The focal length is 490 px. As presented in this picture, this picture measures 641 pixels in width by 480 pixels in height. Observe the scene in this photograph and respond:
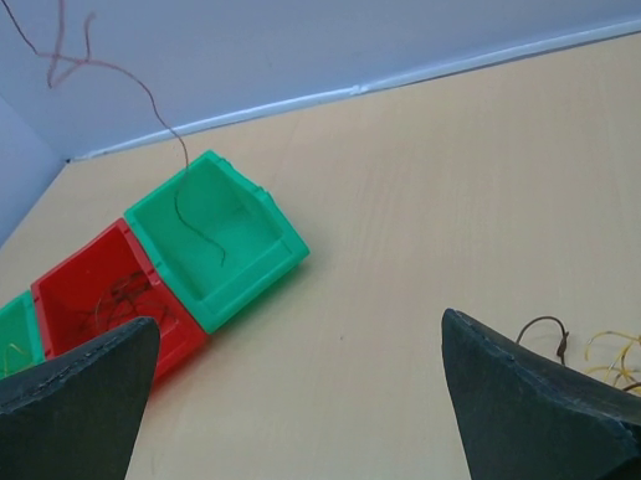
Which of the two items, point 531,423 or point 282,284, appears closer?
point 531,423

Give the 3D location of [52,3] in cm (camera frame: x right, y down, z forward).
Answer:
(-38.8, -34.4, 71.5)

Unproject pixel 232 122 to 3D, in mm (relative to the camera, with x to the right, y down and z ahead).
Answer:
(-135, -181, 763)

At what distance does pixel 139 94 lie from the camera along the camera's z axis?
810 mm

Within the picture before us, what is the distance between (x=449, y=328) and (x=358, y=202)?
37.9 centimetres

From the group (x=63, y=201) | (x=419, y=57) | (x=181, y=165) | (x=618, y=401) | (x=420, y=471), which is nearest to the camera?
(x=618, y=401)

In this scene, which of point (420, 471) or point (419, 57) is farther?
point (419, 57)

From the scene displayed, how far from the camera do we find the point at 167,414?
425 mm

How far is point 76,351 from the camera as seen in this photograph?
0.357 feet

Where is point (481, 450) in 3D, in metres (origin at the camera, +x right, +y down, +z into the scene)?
(0.038, 0.049, 0.113)

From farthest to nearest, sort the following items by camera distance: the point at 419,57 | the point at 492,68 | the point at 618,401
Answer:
the point at 419,57 > the point at 492,68 > the point at 618,401

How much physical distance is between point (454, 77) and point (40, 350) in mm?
534

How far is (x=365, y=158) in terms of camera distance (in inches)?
22.08

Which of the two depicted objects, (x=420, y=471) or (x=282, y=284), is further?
(x=282, y=284)

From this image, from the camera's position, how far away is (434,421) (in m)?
0.332

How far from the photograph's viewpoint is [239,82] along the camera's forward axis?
0.741 meters

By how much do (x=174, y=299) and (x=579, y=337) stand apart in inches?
12.62

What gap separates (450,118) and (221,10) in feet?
1.117

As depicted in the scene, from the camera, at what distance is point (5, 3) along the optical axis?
2.414 feet

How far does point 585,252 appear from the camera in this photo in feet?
1.227

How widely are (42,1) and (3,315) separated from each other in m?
0.483

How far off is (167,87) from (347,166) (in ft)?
1.266

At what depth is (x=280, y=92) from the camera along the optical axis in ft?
2.416
